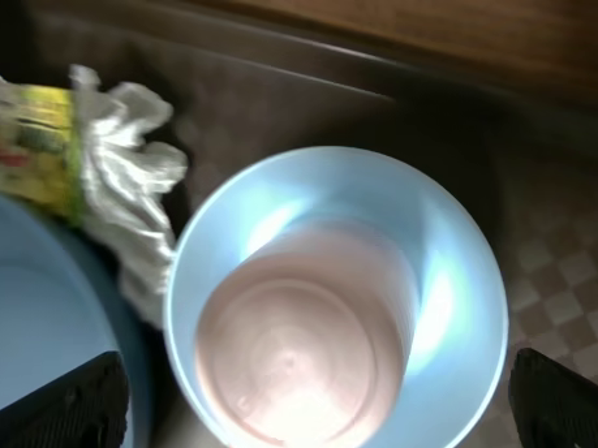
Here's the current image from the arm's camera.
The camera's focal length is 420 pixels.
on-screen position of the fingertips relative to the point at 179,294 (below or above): below
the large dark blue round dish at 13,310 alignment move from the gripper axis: left: 158 mm, down: 59 mm
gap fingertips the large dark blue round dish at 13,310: 203 mm
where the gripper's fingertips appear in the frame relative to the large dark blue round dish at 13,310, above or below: below
